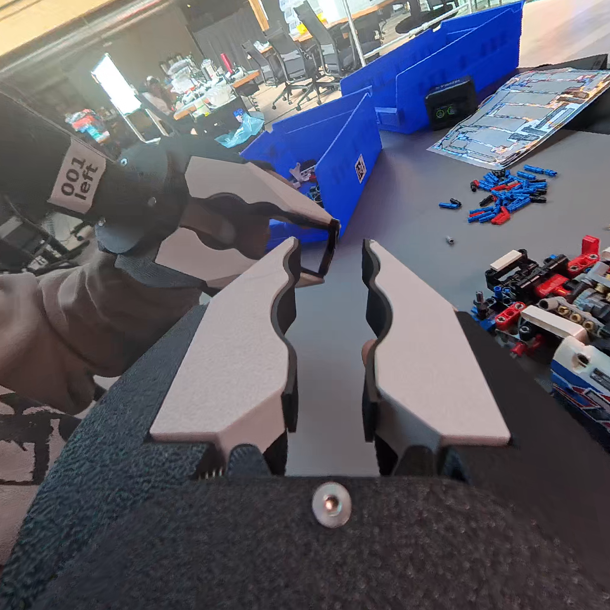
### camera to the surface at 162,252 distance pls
201 mm

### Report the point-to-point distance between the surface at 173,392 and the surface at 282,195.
122 mm

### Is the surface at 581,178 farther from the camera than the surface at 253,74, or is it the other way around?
The surface at 253,74

